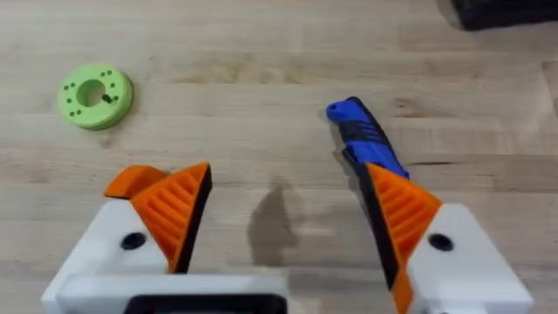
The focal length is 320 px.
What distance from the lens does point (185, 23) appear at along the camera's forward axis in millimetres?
447

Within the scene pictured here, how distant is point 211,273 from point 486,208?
1.076ft

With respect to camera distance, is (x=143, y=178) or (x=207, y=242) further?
(x=207, y=242)

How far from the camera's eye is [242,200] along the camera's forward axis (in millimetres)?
385

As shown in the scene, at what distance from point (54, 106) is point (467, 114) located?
53.6 cm

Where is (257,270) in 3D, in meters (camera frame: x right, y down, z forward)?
(-0.029, 0.136, 0.366)

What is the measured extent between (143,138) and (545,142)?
1.629ft

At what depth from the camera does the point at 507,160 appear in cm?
38.2

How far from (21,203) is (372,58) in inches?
18.98

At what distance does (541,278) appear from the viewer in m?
0.351

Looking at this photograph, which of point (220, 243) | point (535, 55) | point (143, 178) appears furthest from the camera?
point (535, 55)

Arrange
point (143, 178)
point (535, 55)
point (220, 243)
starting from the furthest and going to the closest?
1. point (535, 55)
2. point (220, 243)
3. point (143, 178)

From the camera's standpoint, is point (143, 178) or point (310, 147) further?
point (310, 147)

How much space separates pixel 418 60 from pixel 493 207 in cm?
20.2

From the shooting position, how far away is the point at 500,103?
1.309ft

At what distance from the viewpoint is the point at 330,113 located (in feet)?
1.232

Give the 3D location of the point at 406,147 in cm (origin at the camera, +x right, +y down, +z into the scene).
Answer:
(15.2, -0.6, 39.1)

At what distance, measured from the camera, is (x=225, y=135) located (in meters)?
0.405

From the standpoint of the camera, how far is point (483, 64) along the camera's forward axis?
412mm

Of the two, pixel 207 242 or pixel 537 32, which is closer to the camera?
pixel 207 242

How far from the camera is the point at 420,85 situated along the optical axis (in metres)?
0.409

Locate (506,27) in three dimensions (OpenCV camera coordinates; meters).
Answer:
(0.296, -0.166, 0.422)

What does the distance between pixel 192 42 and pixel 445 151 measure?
36.0 centimetres
